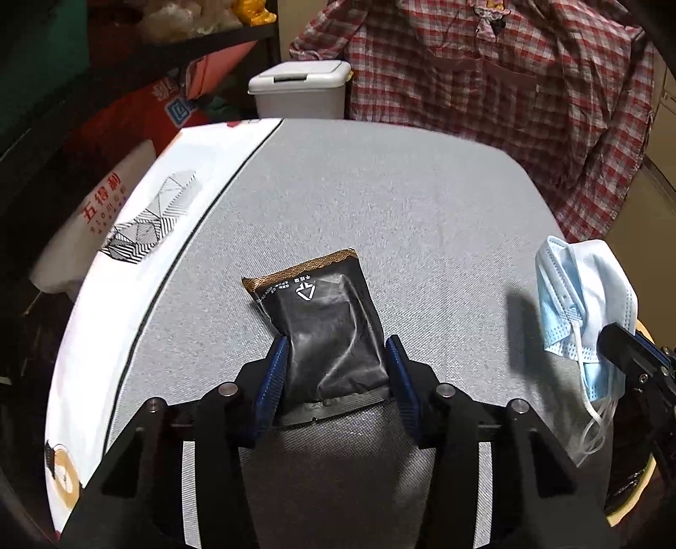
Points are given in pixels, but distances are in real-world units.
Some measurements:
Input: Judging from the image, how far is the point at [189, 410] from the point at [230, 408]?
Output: Around 16 millimeters.
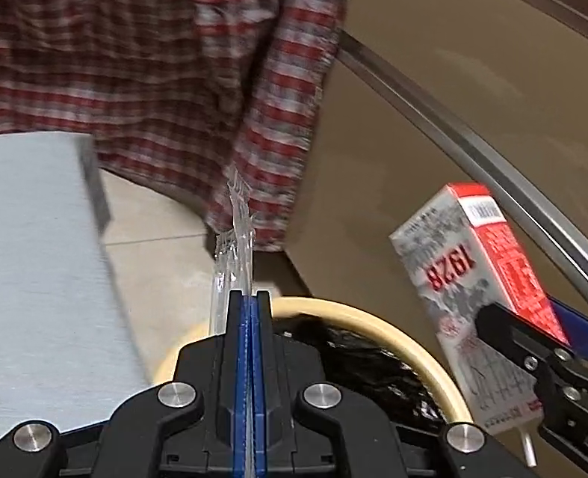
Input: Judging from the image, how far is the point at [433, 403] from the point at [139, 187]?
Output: Around 702 millimeters.
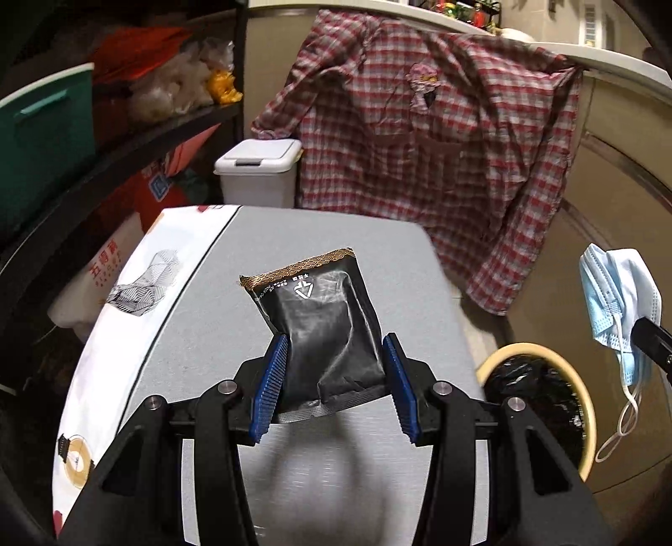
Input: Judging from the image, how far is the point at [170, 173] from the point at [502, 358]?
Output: Around 708 millimeters.
